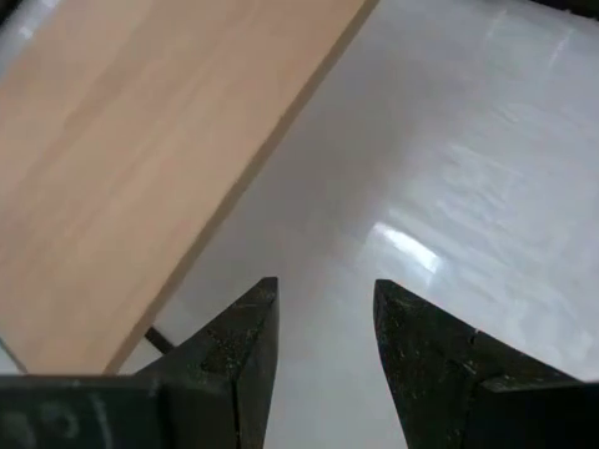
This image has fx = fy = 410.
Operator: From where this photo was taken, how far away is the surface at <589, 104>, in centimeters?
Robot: 30.2 centimeters
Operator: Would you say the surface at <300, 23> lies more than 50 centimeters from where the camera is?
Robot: nope
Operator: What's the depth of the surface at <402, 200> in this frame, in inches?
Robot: 12.8 inches
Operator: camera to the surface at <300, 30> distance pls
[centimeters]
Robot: 20.9 centimeters
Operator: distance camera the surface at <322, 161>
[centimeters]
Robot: 35.3 centimeters
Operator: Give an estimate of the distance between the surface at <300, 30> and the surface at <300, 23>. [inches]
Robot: 0.2 inches
